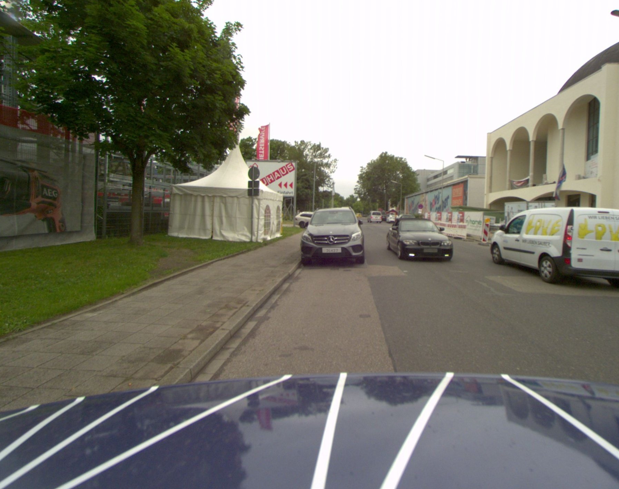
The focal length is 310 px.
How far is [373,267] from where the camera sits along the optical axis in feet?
31.9

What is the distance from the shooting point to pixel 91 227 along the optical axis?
38.8ft

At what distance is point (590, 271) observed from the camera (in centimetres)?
550

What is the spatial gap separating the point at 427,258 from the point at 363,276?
278 centimetres

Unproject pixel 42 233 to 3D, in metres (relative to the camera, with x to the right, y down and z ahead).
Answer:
(-7.67, -0.38, 10.14)

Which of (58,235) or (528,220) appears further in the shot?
(58,235)

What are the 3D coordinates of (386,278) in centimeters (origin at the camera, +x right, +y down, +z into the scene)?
(202, 85, 796)

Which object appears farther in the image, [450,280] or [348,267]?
[348,267]

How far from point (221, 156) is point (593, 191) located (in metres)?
23.9

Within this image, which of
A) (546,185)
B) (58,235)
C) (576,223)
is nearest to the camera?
(576,223)

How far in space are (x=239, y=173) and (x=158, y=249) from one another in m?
5.45

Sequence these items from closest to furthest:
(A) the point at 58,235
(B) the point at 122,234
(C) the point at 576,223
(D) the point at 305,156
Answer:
(C) the point at 576,223 < (A) the point at 58,235 < (B) the point at 122,234 < (D) the point at 305,156

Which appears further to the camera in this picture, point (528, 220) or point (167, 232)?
point (167, 232)

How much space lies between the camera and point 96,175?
11.8m

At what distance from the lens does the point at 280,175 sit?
25.6 m

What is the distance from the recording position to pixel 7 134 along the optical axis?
8873 mm

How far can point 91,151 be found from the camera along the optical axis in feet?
36.9

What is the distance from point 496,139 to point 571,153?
1077cm

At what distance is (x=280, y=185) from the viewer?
25.7 m

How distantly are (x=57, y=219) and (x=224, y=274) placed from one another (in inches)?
242

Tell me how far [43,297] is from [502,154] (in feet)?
135

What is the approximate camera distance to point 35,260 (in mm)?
8672

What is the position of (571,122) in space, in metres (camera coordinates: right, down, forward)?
(22.07, -10.14, 23.30)
